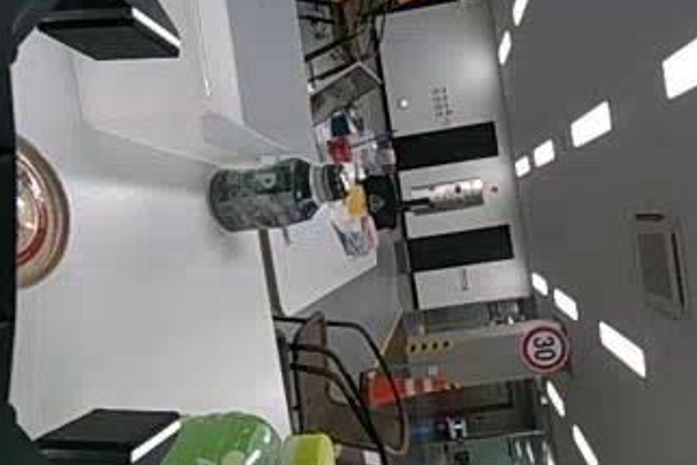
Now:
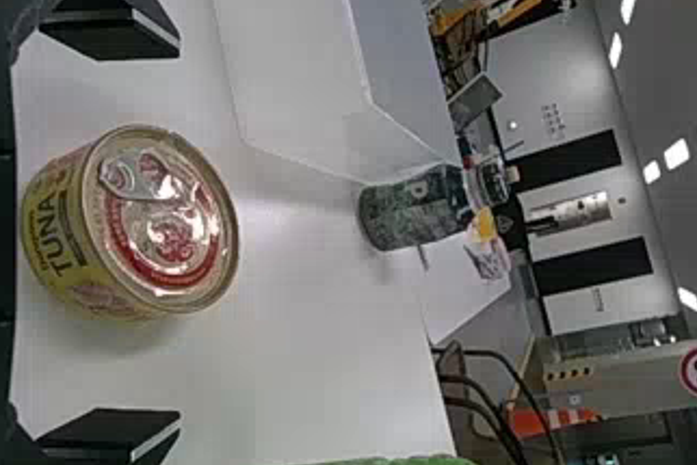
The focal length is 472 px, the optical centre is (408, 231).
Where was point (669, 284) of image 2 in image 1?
[526, 269]
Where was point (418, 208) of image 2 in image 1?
[266, 197]
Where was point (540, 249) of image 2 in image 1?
[415, 227]
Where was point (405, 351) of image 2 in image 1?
[247, 324]
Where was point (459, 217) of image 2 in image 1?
[303, 207]
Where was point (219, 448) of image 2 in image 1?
[38, 409]
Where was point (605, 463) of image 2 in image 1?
[453, 427]
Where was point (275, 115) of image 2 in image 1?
[122, 106]
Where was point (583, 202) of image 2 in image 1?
[460, 186]
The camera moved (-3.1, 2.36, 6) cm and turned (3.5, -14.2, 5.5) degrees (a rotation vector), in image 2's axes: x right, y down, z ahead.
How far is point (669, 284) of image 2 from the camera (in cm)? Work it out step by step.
Same point in image 1: (526, 269)
Lens distortion: small
Without the rotation = (526, 269) rotated by (-3.5, 14.2, -5.5) degrees = (668, 285)
Shift in x = 668 - 669 = -1 px, too small to triangulate
Estimated depth ~ 649.4 cm
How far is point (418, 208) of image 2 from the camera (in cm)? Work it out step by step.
Same point in image 1: (266, 197)
Lens distortion: small
Without the rotation = (266, 197) rotated by (-3.5, 14.2, -5.5) degrees = (386, 234)
Shift in x = 386 - 418 = -32 px
Pixels from centre = 386 - 408 = -22 px
Depth = (focal length * move right - pixels from centre * move ahead) / shift = (472 * (-3.1) - (-22) * 6) / (-32) = (-1463.2 - (-132)) / (-32) = -1331.2 / (-32) = 41.6 cm
